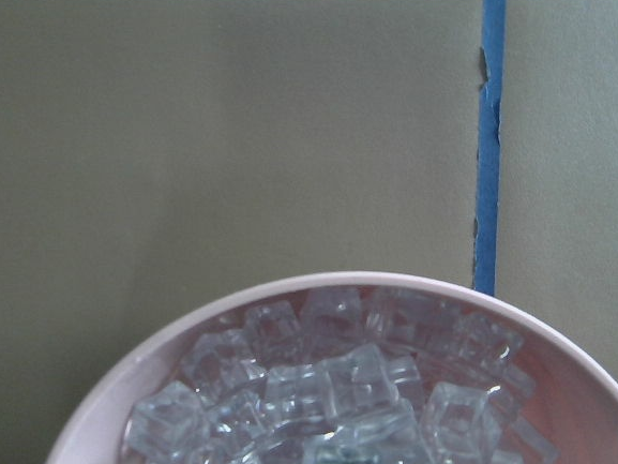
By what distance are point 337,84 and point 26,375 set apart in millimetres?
207

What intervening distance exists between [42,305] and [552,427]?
0.233m

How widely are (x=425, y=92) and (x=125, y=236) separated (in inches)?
6.15

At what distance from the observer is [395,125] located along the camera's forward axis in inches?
9.05

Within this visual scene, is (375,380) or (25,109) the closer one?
(375,380)

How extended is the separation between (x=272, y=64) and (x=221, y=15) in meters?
0.032

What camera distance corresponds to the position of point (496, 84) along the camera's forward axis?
0.227 meters

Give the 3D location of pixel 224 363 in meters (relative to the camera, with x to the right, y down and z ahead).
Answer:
(-0.033, 0.051, 0.192)

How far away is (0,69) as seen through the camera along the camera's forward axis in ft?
0.751

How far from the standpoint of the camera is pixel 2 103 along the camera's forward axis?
9.08 inches

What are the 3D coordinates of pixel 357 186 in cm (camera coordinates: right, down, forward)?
(2.3, -2.1, 23.3)

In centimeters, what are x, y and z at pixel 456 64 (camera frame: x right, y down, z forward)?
(6.8, -7.6, 22.7)

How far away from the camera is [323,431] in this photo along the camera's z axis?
0.601 ft

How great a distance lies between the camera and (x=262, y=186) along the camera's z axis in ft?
0.766

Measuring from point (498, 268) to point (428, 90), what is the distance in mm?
90

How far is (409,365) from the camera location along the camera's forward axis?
0.182 m

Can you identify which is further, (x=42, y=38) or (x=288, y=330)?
(x=42, y=38)

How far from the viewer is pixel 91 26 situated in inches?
8.92

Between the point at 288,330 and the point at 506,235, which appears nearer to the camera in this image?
the point at 288,330

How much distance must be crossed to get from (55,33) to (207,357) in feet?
0.538

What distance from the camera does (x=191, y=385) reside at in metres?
0.192
